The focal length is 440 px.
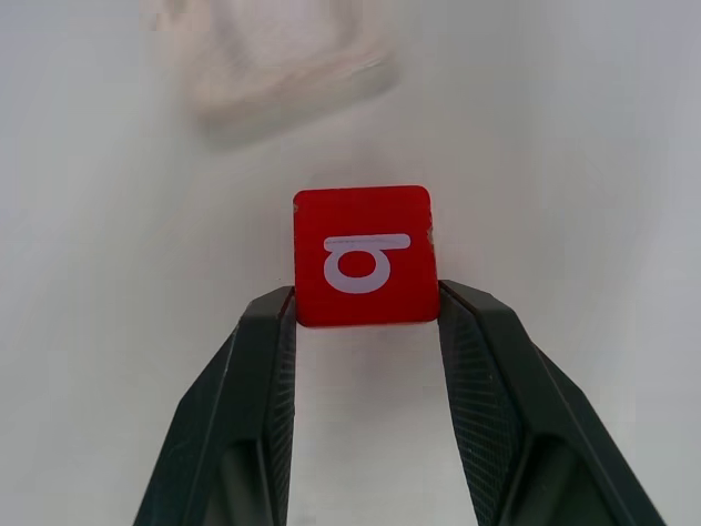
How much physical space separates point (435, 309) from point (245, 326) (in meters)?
0.041

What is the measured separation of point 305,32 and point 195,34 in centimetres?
3.2

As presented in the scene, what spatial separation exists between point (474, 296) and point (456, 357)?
0.012m

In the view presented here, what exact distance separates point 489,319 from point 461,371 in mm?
13

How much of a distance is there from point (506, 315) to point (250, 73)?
0.318ft

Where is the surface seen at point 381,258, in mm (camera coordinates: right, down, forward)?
(7, -1, 96)

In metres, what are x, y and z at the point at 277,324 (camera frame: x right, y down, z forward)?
(-0.012, 0.010, 0.075)

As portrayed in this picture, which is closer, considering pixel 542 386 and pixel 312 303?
pixel 542 386

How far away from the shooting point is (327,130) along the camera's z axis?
0.121m

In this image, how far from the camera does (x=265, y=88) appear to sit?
123 mm

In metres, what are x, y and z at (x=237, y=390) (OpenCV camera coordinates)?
(-0.016, 0.019, 0.064)

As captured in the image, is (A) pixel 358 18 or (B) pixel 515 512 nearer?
(B) pixel 515 512

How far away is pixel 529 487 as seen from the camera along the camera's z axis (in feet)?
0.201

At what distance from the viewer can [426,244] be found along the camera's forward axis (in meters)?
0.097

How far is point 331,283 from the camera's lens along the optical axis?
0.095 m

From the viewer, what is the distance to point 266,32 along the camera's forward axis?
0.408 ft

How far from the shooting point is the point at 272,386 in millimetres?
64

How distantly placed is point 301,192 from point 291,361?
40 mm

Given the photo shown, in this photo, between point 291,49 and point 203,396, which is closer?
point 203,396

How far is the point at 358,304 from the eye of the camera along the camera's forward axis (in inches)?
3.67

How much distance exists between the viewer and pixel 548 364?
6.7 centimetres
